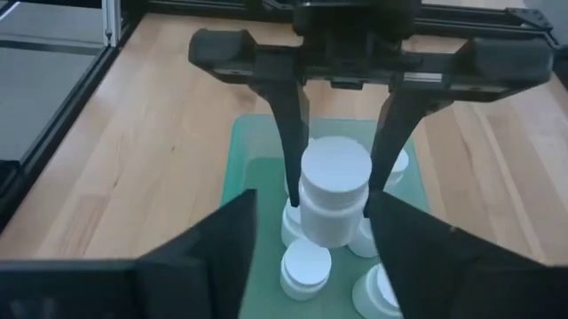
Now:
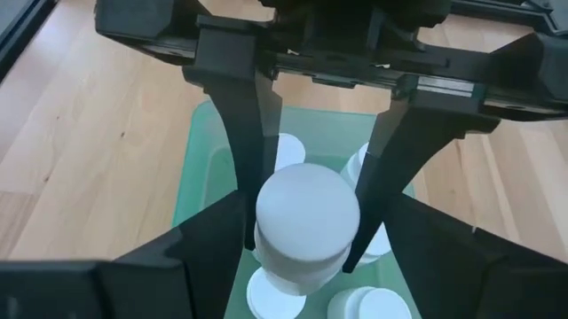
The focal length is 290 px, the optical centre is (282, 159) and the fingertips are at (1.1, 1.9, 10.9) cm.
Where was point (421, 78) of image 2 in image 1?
[405, 73]
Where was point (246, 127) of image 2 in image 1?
[290, 115]
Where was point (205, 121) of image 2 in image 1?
[243, 131]
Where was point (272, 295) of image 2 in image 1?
[305, 253]
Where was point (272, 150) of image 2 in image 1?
[306, 134]
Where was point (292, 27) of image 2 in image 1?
[316, 47]
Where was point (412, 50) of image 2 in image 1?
[397, 55]
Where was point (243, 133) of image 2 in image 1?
[288, 120]
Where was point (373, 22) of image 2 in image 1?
[368, 39]
